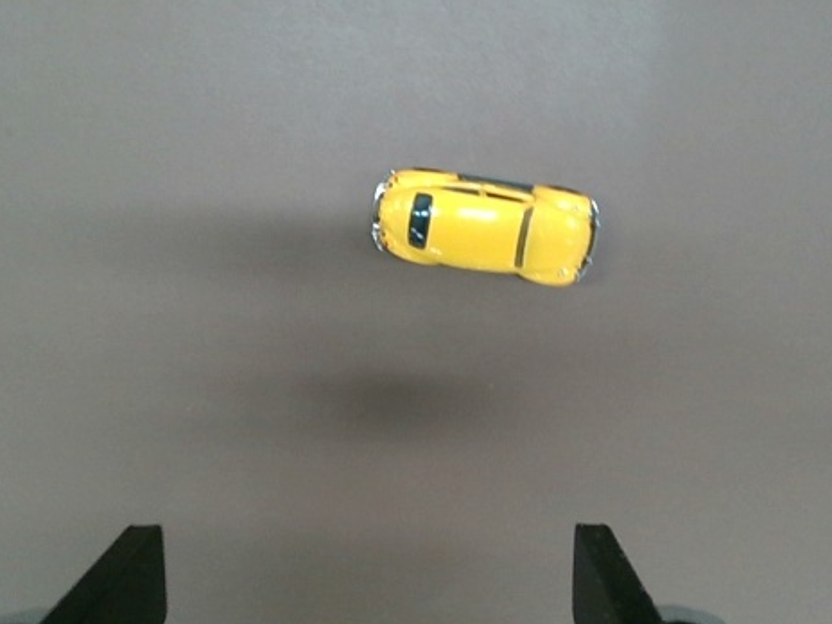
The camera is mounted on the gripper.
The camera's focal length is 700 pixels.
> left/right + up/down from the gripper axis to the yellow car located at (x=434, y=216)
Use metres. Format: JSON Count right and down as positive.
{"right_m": 0.02, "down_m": -0.08}
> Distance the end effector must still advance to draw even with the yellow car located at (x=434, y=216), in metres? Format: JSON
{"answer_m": 0.17}
